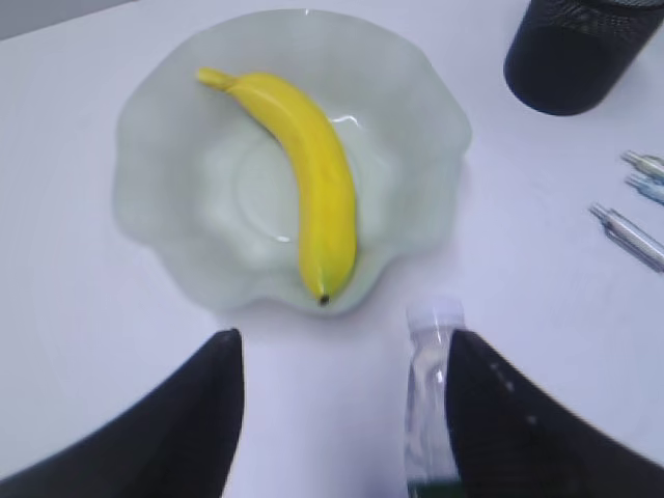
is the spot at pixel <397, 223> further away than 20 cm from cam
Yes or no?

yes

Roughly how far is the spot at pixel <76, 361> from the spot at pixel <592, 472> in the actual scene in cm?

31.7 cm

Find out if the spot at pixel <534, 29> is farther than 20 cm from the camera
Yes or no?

yes

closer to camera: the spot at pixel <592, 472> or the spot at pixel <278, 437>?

the spot at pixel <592, 472>

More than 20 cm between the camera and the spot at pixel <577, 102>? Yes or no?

yes

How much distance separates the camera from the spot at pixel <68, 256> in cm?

34.2 cm

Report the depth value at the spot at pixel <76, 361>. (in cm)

31.5 cm

